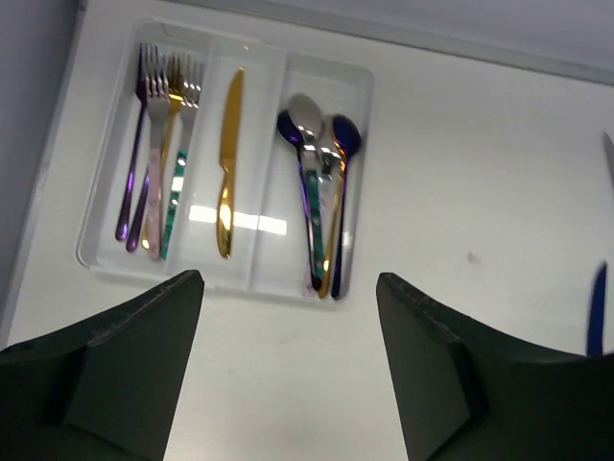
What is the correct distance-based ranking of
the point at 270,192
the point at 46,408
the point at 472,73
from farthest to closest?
1. the point at 472,73
2. the point at 270,192
3. the point at 46,408

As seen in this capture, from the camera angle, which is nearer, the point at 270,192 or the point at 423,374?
the point at 423,374

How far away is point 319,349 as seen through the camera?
1.303 ft

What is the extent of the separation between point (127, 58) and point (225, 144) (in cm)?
13.7

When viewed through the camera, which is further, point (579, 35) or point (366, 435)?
point (579, 35)

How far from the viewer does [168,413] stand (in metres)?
0.115

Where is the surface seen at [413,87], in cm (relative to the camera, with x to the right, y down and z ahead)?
(13.5, -18.3, 45.9)

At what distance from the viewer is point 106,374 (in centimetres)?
7.9

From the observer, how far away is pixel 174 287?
0.121 m

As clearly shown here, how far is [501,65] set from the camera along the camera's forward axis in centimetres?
48.0

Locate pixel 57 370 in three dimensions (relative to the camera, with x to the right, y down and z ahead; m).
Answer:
(-0.042, 0.023, 0.064)

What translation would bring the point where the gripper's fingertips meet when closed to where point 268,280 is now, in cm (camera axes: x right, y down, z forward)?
(-3.2, 3.0, 25.0)

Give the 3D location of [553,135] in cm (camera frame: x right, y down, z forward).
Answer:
(31.7, -12.8, 47.1)

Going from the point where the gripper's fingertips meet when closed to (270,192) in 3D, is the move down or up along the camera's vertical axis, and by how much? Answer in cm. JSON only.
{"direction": "up", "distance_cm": 6.5}

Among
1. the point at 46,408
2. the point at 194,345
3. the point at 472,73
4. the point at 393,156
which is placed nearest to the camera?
the point at 46,408

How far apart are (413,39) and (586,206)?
0.985 feet

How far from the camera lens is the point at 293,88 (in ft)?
1.425

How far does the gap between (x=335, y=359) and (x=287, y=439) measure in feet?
0.304

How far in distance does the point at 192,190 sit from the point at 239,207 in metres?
0.054

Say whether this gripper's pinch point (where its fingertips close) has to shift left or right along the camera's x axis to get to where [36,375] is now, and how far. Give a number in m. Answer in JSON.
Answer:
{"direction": "left", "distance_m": 0.037}

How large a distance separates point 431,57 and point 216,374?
0.452 metres

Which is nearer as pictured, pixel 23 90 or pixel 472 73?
pixel 23 90

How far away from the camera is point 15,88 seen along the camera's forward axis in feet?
1.281

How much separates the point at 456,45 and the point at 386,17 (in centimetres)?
9.7

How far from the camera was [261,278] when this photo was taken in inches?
15.71

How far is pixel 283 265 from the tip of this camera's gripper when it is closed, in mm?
255

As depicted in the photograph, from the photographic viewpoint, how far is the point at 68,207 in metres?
0.390
